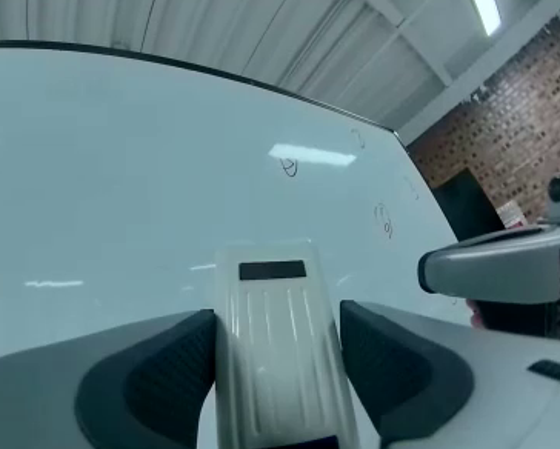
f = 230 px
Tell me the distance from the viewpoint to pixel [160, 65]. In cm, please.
27.5
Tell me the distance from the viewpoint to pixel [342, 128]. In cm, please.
48.7
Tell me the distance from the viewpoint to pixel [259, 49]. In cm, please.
130.8
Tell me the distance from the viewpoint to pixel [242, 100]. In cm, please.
33.7
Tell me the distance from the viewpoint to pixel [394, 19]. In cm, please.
117.7
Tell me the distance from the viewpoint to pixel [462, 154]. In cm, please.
203.8
